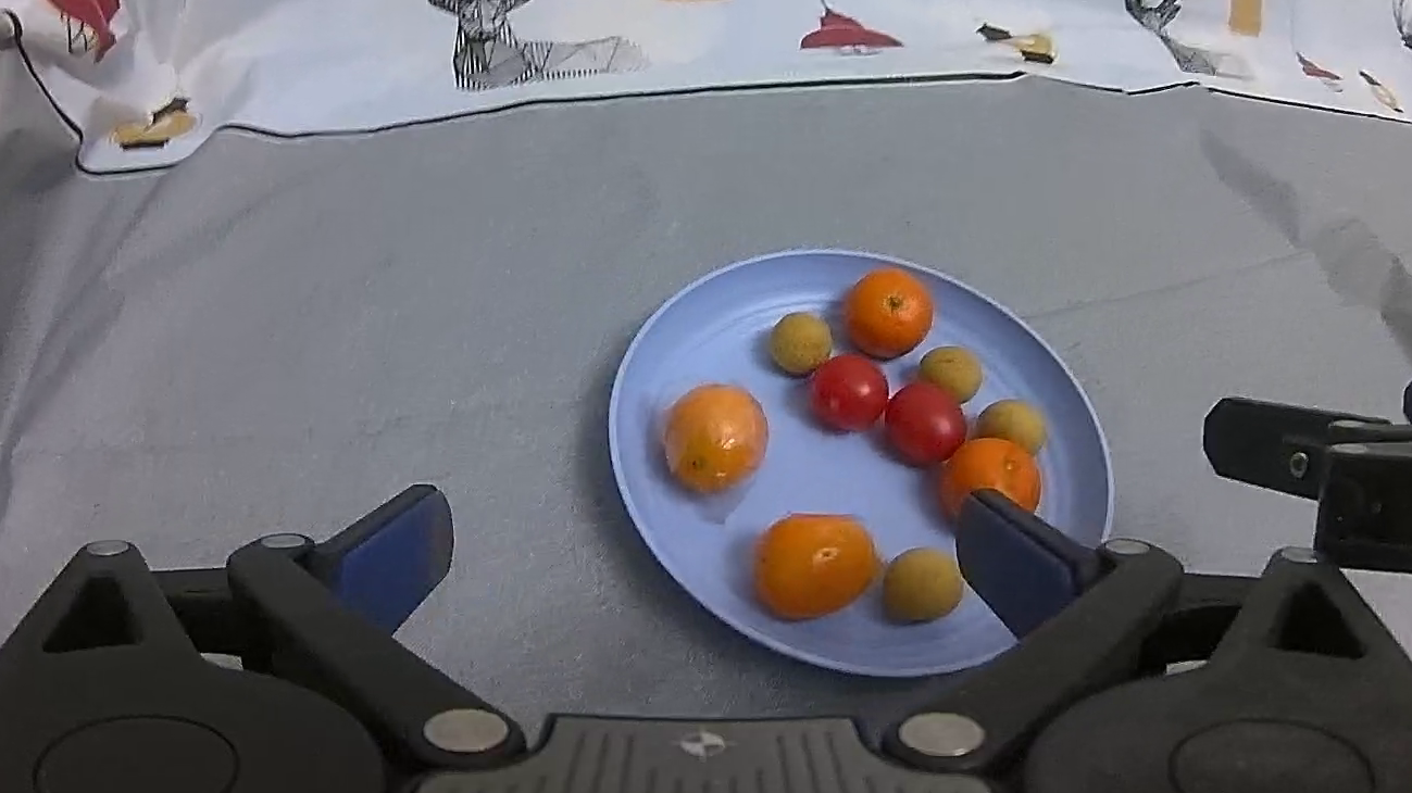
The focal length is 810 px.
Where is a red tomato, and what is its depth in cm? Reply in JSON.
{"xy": [848, 390], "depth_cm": 31.6}
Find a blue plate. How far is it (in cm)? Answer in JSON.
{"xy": [709, 331], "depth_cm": 34.8}
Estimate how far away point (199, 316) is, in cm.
32.0
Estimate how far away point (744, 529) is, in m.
0.290
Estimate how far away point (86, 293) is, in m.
0.316
